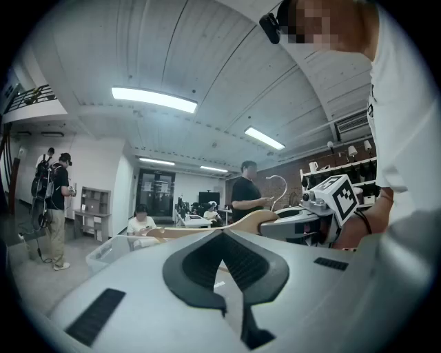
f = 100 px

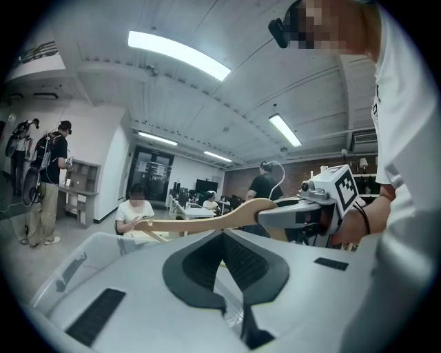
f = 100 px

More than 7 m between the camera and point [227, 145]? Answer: no
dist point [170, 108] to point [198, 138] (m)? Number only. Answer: 1.52
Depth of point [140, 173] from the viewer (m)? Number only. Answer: 4.01
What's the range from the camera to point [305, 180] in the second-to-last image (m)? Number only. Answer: 2.20
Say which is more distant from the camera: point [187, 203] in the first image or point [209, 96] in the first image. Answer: point [187, 203] in the first image
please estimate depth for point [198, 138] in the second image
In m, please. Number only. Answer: 3.47
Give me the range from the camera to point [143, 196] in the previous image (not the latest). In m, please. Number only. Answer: 4.39
